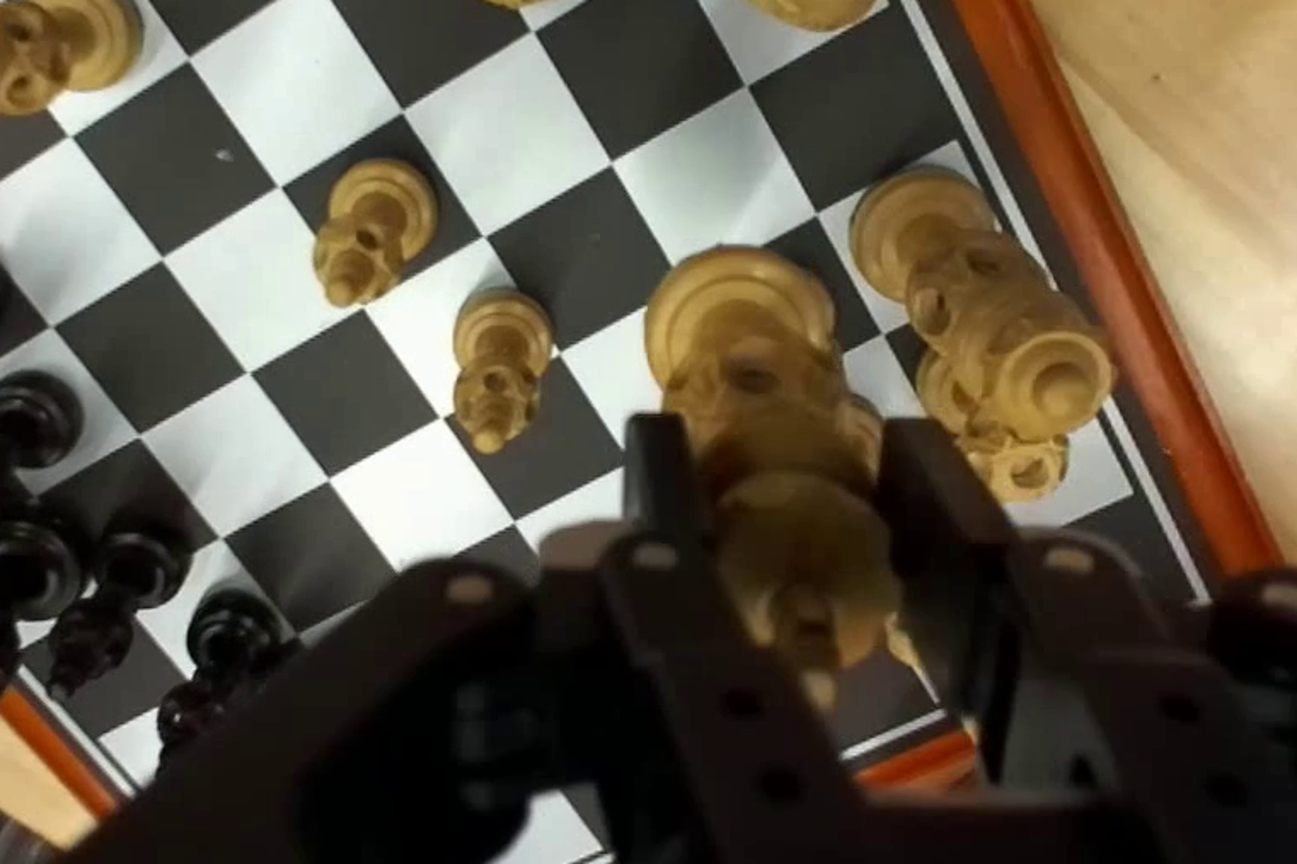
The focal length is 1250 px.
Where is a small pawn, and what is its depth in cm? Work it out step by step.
Pixel: (501, 334)
Edges: (461, 372), (544, 372)
Size in pixels = 544 - 461 = 83 px
Real size ~ 2.1 cm
Distance from the camera = focal length * real size / size in pixels = 1250 * 2.1 / 83 = 31.6 cm
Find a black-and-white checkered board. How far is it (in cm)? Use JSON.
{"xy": [638, 125], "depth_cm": 32.2}
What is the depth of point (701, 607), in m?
0.118
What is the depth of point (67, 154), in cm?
33.1
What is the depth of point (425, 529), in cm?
37.0
